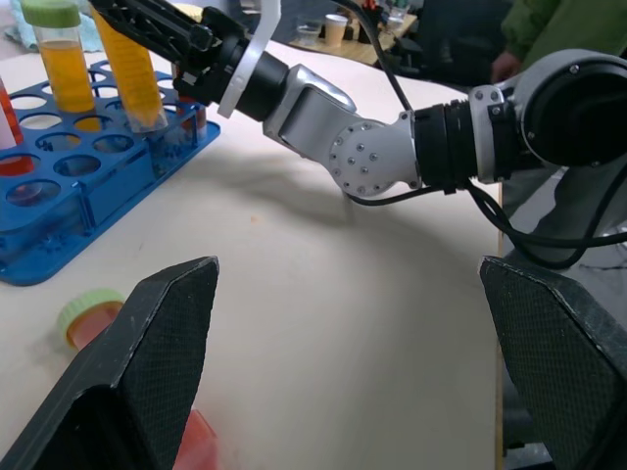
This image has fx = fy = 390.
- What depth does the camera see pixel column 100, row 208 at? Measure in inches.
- 10.4 in
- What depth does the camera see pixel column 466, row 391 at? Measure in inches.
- 8.6 in
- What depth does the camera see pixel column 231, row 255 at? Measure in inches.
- 10.8 in
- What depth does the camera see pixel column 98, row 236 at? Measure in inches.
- 10.6 in
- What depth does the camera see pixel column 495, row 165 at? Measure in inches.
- 10.0 in
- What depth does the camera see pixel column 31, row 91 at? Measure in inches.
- 12.4 in
